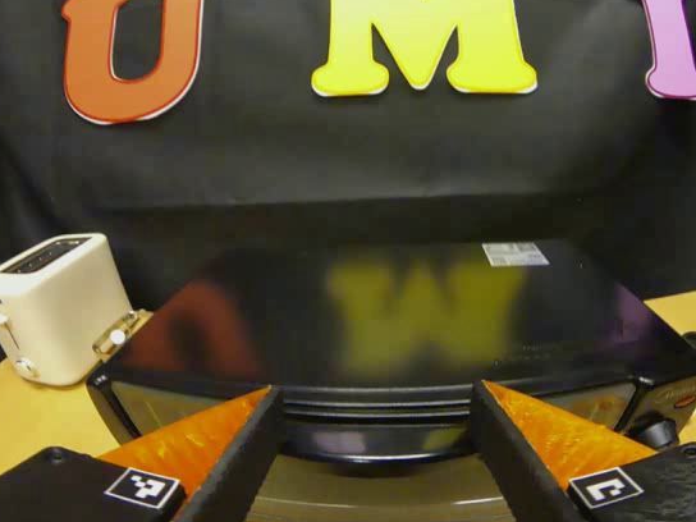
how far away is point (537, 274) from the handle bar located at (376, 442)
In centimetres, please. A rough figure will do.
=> Around 16 cm.
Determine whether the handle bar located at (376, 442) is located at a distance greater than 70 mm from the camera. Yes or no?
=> Yes.
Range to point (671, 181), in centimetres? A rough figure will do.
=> The camera is 50 cm from point (671, 181).
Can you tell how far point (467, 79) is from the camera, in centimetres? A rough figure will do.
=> Depth: 46 cm.
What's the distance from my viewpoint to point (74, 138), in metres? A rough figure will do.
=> Close to 0.51 m.
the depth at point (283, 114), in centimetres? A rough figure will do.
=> It's about 49 cm away.
